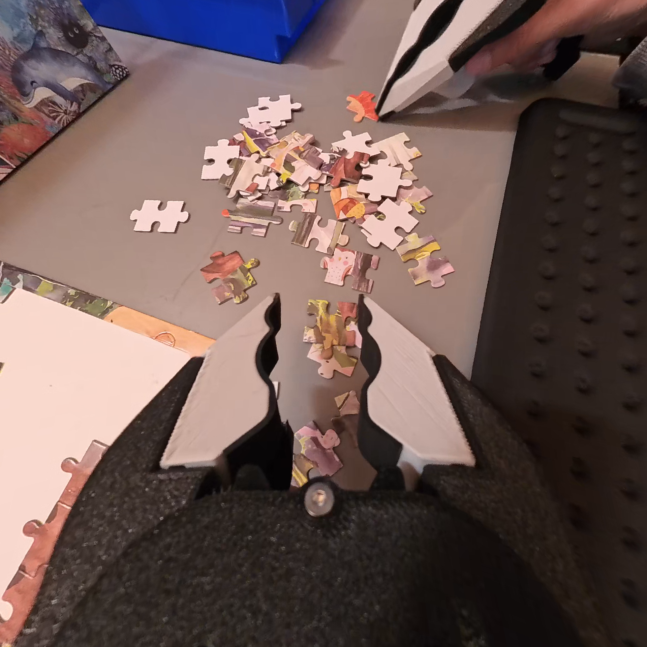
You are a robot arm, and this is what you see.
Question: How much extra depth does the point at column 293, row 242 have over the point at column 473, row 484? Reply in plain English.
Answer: Around 0.152 metres deeper.

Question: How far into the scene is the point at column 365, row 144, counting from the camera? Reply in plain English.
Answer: Maybe 0.242 metres.

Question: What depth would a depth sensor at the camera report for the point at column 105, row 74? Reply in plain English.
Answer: The point at column 105, row 74 sits about 0.272 metres away.

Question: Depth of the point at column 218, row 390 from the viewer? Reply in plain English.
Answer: 0.079 metres or so.

